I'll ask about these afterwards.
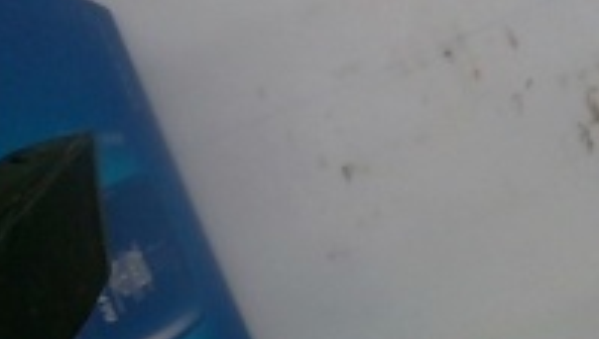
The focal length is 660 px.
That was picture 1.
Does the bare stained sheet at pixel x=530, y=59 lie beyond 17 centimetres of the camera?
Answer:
Yes
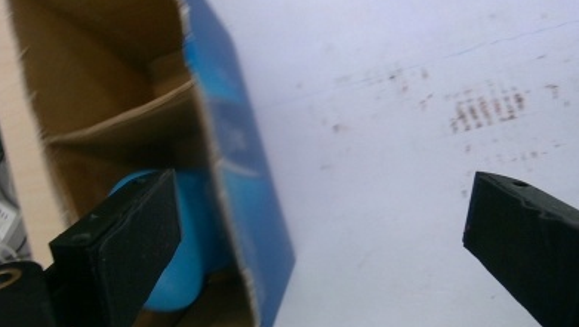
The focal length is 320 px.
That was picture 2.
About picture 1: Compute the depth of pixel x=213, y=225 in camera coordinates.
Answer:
Pixel x=213, y=225 sits about 33.8 centimetres away.
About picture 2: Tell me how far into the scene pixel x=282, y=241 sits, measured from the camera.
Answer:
Pixel x=282, y=241 sits about 29.1 centimetres away.
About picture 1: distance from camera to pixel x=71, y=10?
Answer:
Approximately 28.1 centimetres.
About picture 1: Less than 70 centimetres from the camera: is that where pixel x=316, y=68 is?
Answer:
Yes
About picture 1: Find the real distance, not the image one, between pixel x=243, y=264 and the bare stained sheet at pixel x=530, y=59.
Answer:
Around 17.5 centimetres, point to point.
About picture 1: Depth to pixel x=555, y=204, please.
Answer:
About 31.8 centimetres from the camera.
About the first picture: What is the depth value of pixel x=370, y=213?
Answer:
Depth: 32.8 centimetres.
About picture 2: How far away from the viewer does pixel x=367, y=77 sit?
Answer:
Approximately 32.7 centimetres.
